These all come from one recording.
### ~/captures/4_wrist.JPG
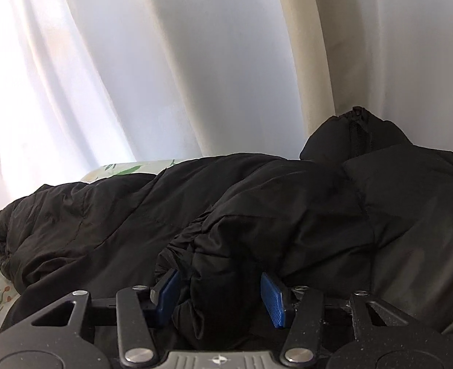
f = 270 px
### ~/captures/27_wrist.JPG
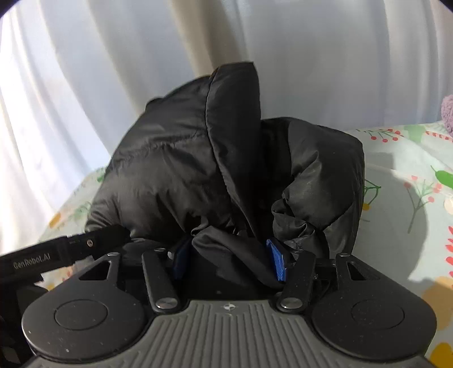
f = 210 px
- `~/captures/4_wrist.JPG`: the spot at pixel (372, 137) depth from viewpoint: 27 cm.
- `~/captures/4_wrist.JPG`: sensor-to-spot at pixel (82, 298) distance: 8 cm.
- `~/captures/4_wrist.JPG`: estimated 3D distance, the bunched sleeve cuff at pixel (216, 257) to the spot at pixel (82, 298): 7 cm.
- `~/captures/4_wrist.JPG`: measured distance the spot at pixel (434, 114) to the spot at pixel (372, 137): 20 cm.
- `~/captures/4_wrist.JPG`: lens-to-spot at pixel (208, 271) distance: 13 cm.
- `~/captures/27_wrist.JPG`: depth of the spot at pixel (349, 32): 29 cm.
